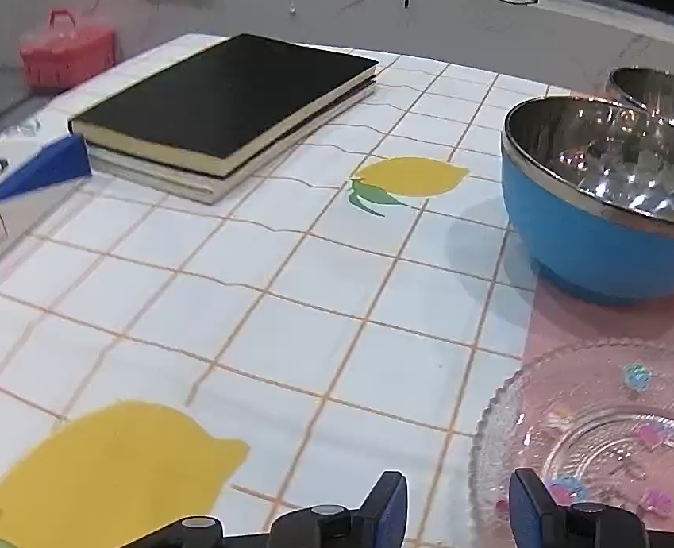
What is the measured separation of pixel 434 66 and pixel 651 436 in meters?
0.45

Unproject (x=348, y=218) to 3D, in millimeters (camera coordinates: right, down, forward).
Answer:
(6, -32, 346)

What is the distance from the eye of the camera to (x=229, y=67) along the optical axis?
476 millimetres

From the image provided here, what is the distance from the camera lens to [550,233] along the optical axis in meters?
0.25

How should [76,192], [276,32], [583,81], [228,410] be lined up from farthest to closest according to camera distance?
[276,32]
[583,81]
[76,192]
[228,410]

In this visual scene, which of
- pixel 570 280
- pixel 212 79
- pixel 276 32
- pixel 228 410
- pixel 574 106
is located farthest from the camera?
pixel 276 32

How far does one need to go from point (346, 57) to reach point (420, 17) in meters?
1.03

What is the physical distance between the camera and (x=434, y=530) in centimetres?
19.4

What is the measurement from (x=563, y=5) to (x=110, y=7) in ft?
4.38

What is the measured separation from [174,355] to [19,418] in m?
0.08

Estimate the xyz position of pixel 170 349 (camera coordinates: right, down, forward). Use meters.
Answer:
(-0.078, 0.033, 0.266)

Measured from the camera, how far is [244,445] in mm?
225

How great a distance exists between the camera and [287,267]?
312mm

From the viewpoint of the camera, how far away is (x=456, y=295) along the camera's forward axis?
29.4 centimetres

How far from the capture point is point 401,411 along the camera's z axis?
23.8cm

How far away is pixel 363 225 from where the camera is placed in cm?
34.0

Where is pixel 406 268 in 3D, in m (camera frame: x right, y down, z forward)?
(0.036, -0.003, 0.310)

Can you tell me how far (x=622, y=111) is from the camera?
0.31m

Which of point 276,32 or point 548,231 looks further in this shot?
point 276,32

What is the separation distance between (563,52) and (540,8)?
129 mm

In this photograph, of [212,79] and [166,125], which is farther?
[212,79]

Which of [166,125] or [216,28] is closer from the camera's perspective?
[166,125]

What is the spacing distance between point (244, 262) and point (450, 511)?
171mm
